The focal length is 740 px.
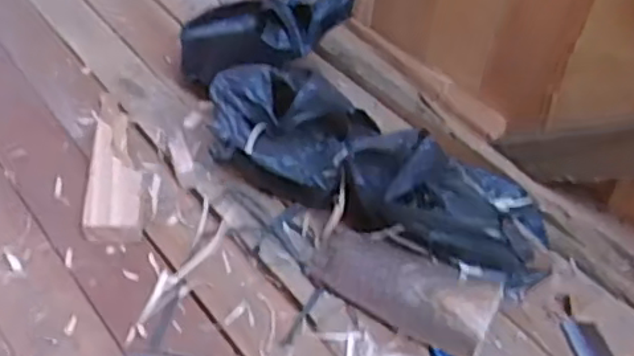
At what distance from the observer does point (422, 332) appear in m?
0.72

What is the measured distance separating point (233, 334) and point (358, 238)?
0.17m

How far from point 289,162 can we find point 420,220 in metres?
0.14

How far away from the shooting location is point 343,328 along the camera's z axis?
0.72 meters

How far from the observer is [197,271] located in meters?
0.75

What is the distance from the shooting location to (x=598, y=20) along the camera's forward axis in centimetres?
72.2

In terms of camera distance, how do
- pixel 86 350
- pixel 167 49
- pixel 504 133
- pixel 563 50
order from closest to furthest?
pixel 86 350 → pixel 563 50 → pixel 504 133 → pixel 167 49

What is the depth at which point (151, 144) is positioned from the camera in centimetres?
85.8

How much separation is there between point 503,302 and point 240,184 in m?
0.30

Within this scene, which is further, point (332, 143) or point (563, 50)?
point (332, 143)

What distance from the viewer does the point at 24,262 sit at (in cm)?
74.0

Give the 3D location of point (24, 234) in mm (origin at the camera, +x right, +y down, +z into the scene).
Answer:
(-314, 62, 763)

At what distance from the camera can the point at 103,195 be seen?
76.8 cm

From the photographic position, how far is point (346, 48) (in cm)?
94.8

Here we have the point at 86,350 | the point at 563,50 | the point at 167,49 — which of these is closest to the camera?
the point at 86,350

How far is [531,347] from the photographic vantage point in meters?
0.73

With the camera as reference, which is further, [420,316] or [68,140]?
[68,140]

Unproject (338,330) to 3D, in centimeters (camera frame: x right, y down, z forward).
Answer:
(1.9, 14.6, 72.4)

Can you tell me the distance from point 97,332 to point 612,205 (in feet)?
1.77

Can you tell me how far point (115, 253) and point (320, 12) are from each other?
1.178 feet

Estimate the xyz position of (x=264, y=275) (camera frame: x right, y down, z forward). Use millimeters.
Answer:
(-55, 100, 755)

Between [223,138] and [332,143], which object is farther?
[332,143]

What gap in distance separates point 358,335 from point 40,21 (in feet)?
2.08
